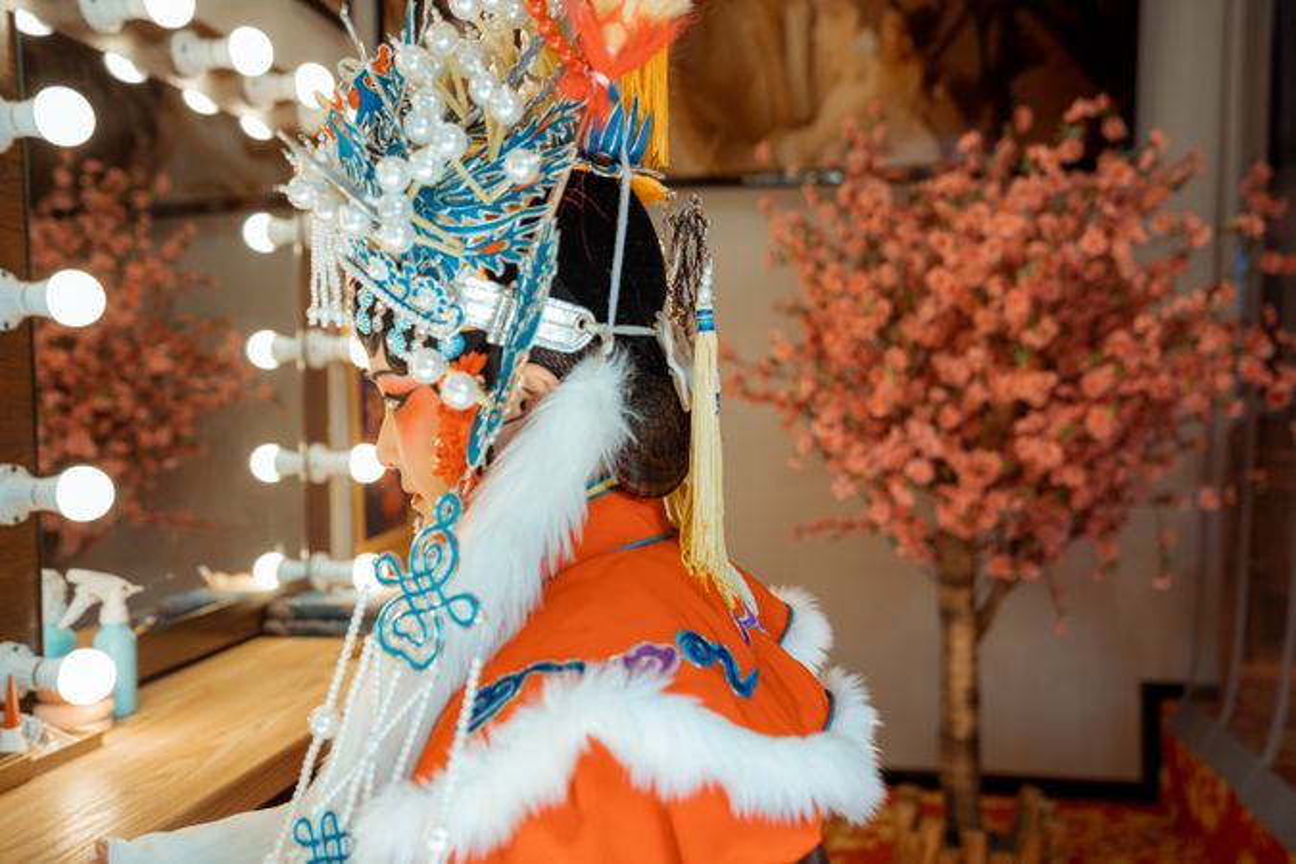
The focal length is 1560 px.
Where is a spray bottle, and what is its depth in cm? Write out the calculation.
Pixel: (110, 628)
Endpoints: (93, 571), (133, 713)
Span in the image = √((133 − 93)² + (713 − 571)²) = 148 px
Actual span ≈ 15.9 cm
Distance from the camera = focal length × actual span / span in the image = 1560 × 15.9 / 148 = 167.6 cm
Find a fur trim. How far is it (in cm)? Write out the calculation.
Pixel: (505, 546)
Endpoints: (360, 818), (621, 358)
Span in the image = √((621 − 360)² + (818 − 358)²) = 529 px
Actual span ≈ 41.8 cm
Distance from the camera = focal length × actual span / span in the image = 1560 × 41.8 / 529 = 123.3 cm
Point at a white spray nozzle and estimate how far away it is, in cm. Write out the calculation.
Pixel: (98, 594)
Endpoints: (73, 598), (139, 592)
Span in the image = √((139 − 73)² + (598 − 592)²) = 66 px
Actual span ≈ 7.0 cm
Distance from the camera = focal length × actual span / span in the image = 1560 × 7.0 / 66 = 165.5 cm
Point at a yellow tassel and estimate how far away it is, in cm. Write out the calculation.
Pixel: (705, 465)
Endpoints: (709, 262), (732, 603)
Span in the image = √((732 − 709)² + (603 − 262)²) = 342 px
Actual span ≈ 28.7 cm
Distance from the camera = focal length × actual span / span in the image = 1560 × 28.7 / 342 = 130.9 cm
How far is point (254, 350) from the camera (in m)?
1.976
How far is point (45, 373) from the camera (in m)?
1.597
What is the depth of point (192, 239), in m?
1.839
